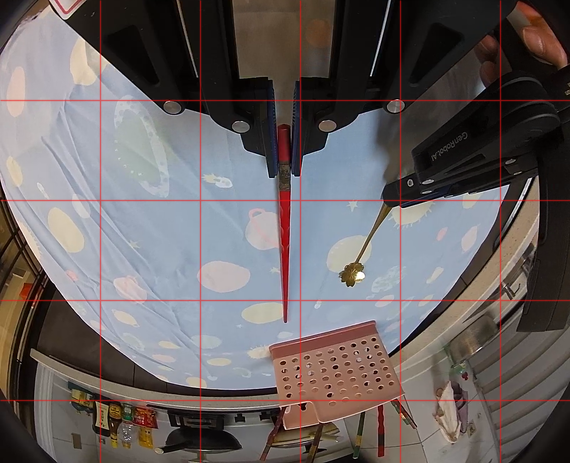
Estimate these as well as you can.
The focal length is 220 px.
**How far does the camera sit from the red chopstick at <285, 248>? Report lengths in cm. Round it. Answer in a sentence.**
The red chopstick at <285, 248> has a depth from the camera of 17 cm.

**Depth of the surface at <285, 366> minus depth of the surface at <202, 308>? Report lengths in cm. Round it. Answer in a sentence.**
Relative to the camera, the surface at <285, 366> is deeper than the surface at <202, 308> by 7 cm.

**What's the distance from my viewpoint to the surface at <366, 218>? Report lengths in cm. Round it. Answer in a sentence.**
The surface at <366, 218> has a depth from the camera of 18 cm.

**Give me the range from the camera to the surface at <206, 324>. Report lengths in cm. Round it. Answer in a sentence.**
The photo places the surface at <206, 324> at a depth of 24 cm.

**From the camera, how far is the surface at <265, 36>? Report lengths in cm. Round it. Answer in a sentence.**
The scene depth at the surface at <265, 36> is 9 cm.

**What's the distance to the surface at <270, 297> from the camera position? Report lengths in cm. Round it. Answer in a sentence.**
Relative to the camera, the surface at <270, 297> sits at a depth of 22 cm.

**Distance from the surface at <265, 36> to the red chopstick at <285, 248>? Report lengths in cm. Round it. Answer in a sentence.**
distance from the red chopstick at <285, 248> to the surface at <265, 36> is roughly 15 cm

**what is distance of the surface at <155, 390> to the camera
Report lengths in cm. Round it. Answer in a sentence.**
The scene depth at the surface at <155, 390> is 44 cm.

